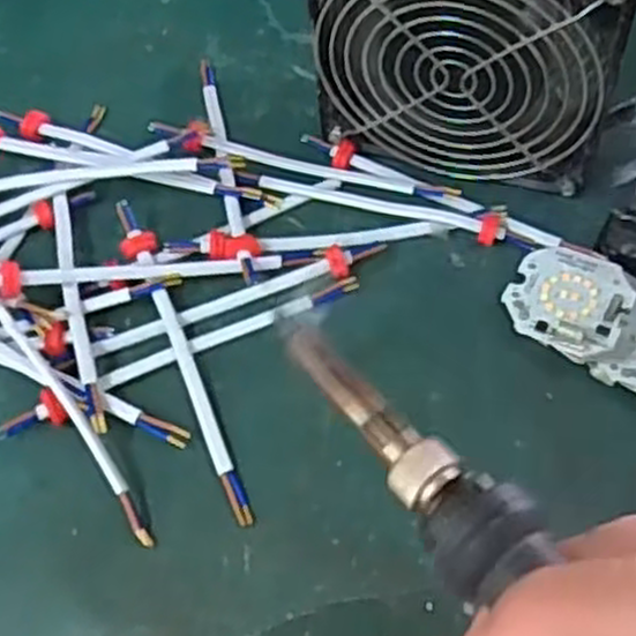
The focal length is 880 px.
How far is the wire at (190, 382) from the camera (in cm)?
32.6
